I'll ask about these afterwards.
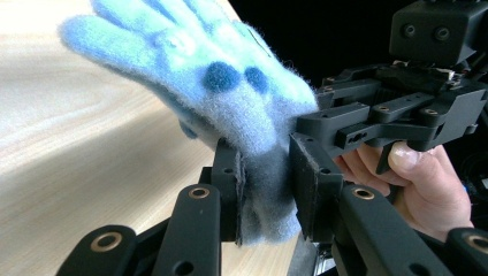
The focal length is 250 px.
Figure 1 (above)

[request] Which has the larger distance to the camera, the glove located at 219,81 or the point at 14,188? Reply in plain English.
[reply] I think the point at 14,188.
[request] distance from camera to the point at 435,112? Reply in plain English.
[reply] 0.127 m.
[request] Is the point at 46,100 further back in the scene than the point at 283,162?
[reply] Yes
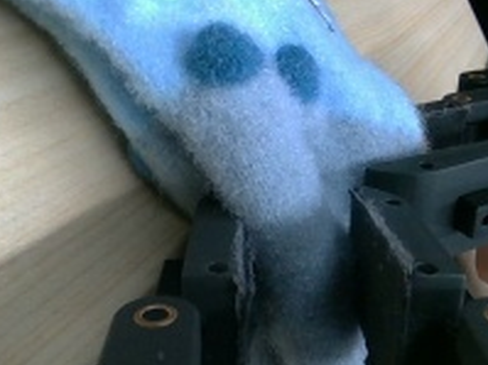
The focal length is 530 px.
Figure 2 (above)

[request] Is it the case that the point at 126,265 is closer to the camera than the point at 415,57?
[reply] Yes
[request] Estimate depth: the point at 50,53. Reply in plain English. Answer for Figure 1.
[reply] 0.170 m or so.
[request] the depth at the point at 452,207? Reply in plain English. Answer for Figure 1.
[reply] Estimated at 0.173 m.
